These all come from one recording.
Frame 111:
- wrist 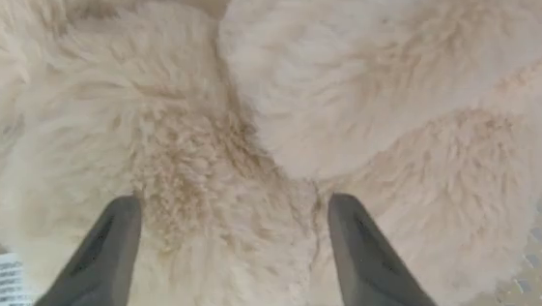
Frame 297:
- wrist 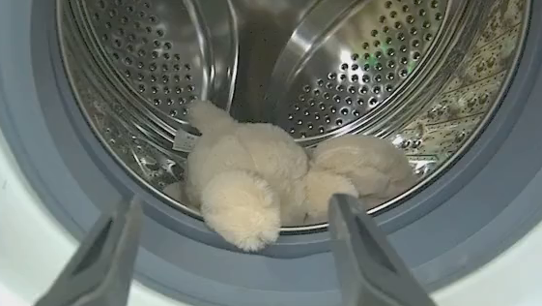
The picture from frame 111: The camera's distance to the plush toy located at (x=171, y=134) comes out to 5.3 in.
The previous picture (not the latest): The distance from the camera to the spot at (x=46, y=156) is 5.2 in.
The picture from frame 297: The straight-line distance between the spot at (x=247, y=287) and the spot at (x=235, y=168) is 4.8 in.
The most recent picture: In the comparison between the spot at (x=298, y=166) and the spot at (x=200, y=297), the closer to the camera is the spot at (x=200, y=297).
